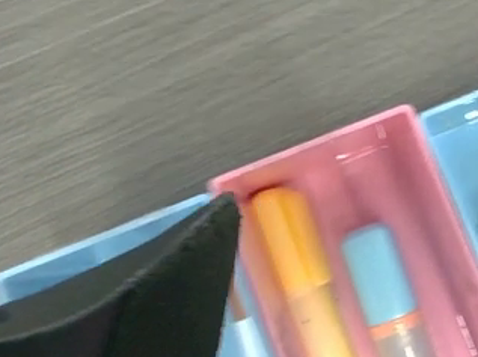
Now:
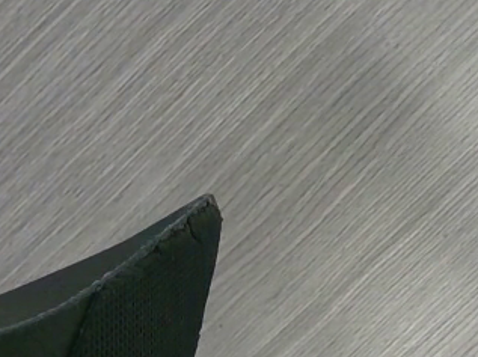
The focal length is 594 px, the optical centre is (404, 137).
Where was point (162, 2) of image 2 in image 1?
out of view
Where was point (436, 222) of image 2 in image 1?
out of view
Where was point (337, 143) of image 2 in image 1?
out of view
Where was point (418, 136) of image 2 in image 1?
out of view
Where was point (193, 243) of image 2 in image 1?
on the gripper
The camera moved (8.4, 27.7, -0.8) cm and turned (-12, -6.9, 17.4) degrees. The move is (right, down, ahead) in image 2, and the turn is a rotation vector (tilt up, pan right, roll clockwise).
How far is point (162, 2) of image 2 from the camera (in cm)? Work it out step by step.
In image 1: out of view, so can't triangulate
Depth ~ 28.9 cm
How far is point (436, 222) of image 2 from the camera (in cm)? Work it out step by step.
In image 1: out of view, so can't triangulate
Depth ~ 28.7 cm
